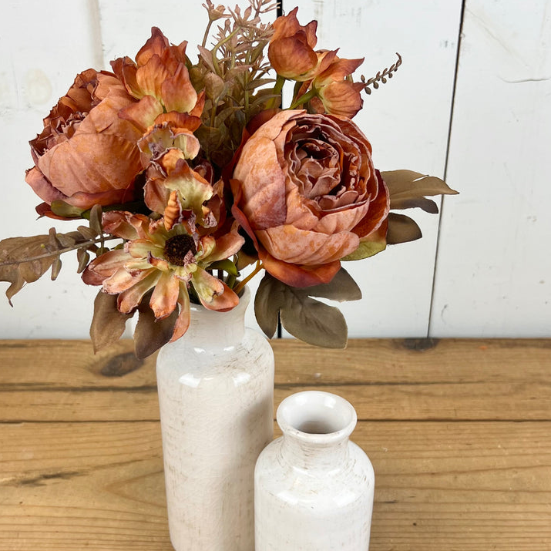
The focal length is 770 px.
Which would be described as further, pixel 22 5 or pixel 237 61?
pixel 22 5

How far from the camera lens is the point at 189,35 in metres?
0.92

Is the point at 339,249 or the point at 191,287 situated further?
the point at 191,287

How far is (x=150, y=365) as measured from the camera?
0.97 meters

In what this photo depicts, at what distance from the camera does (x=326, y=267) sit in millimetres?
486

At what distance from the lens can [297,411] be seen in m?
0.60

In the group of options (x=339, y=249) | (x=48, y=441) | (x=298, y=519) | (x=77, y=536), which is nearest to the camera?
(x=339, y=249)

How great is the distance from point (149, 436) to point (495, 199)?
0.53 metres

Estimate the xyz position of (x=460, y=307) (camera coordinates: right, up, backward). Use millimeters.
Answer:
(257, -44, -1072)

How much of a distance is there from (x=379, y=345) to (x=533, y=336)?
0.79 feet

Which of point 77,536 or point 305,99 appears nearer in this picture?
point 305,99

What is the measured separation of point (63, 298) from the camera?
1.06m

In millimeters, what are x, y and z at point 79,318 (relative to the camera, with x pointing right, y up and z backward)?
(-275, -61, -1077)

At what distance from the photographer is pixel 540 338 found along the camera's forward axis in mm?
1053

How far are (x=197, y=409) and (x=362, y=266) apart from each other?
0.50m

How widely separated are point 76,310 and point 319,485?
1.97 ft

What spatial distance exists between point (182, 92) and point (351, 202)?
123 mm

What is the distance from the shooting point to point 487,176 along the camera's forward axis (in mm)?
989

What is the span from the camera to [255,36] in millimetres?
506

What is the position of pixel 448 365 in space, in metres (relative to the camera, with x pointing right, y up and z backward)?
(0.22, -0.11, -0.98)

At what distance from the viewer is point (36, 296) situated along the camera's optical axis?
106 centimetres

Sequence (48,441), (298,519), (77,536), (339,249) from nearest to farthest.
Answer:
1. (339,249)
2. (298,519)
3. (77,536)
4. (48,441)

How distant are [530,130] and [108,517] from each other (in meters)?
0.68
